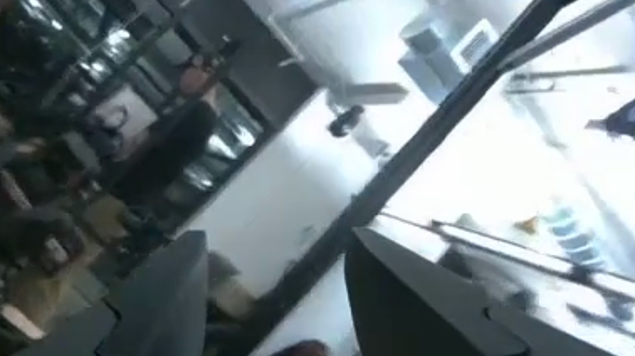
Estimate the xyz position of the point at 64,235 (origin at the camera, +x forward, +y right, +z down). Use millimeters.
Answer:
(549, -269, 63)

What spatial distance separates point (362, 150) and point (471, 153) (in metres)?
1.617

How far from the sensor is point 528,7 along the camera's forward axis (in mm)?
949

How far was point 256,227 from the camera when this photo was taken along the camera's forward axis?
4.966 meters

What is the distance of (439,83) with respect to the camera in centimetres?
343.9

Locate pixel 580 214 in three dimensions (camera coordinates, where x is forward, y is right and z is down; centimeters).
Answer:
(373.4, 164.3, 22.4)

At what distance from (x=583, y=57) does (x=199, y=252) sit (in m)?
3.324

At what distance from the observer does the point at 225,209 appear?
4.896 meters

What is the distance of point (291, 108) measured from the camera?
521.4 centimetres

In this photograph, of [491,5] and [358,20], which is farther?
[358,20]

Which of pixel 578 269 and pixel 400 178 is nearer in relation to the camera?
pixel 400 178

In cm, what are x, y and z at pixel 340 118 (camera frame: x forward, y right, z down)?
(517.8, 19.5, -56.1)

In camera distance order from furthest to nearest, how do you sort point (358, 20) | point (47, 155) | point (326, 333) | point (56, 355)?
point (326, 333), point (358, 20), point (47, 155), point (56, 355)

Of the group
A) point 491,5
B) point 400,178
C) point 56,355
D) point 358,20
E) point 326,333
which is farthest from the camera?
point 326,333

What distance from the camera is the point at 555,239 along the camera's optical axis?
3.694 m

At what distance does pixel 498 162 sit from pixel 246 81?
2417 mm

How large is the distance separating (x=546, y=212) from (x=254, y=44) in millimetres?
2885

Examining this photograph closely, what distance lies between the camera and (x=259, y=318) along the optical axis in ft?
2.695

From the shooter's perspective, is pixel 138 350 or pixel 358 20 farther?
pixel 358 20

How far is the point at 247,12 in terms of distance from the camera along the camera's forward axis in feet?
16.663

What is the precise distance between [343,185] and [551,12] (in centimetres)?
433.9

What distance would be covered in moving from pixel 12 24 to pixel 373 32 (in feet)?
9.743

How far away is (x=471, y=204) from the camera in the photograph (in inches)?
171.38
